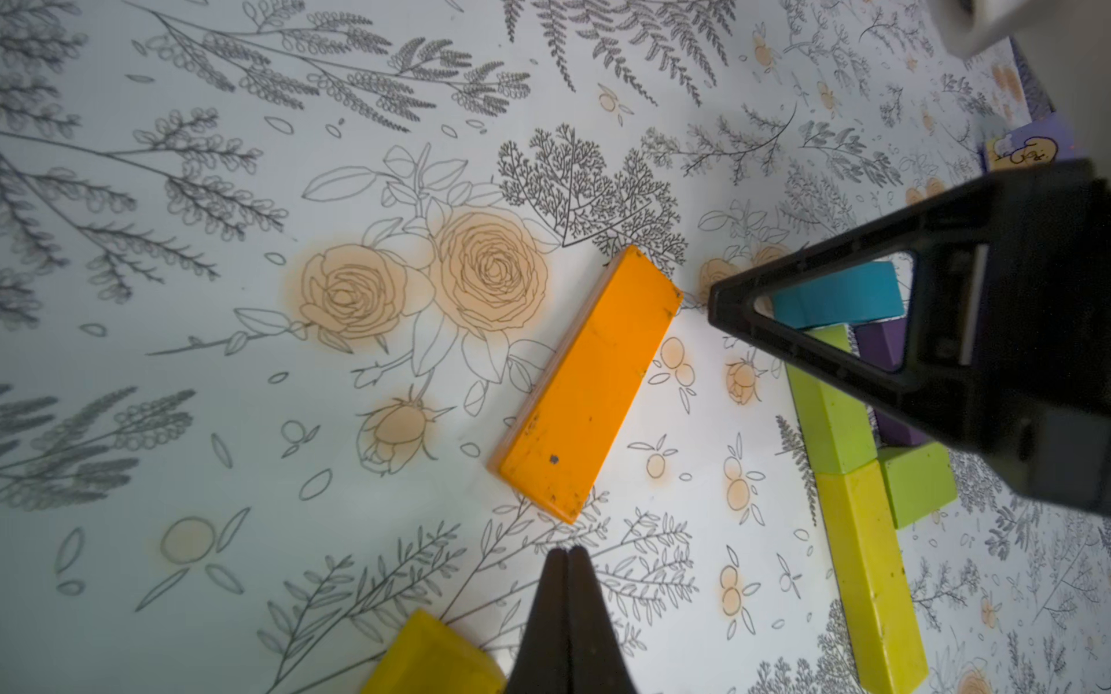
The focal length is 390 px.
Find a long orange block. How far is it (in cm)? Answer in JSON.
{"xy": [586, 385], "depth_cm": 12.2}
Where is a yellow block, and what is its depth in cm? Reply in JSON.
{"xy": [432, 658], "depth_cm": 9.2}
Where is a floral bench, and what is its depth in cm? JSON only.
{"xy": [180, 301], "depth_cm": 9.4}
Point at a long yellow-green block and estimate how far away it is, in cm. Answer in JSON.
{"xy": [871, 576], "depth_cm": 16.7}
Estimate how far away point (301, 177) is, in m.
0.110
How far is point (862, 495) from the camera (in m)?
0.172
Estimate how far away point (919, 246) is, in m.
0.109
